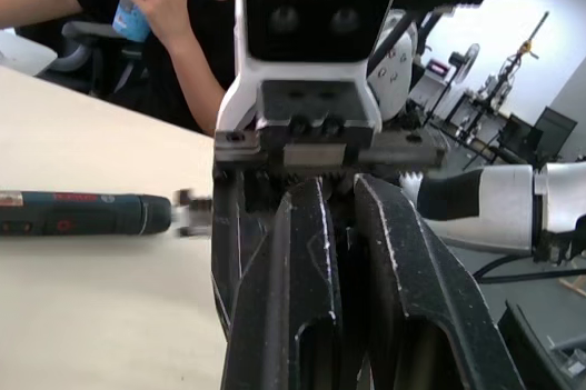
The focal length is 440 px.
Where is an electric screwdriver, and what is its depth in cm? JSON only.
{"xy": [1, 213], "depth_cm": 32.9}
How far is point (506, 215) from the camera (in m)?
0.32
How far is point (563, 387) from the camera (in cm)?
56.2
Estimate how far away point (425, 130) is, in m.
0.15
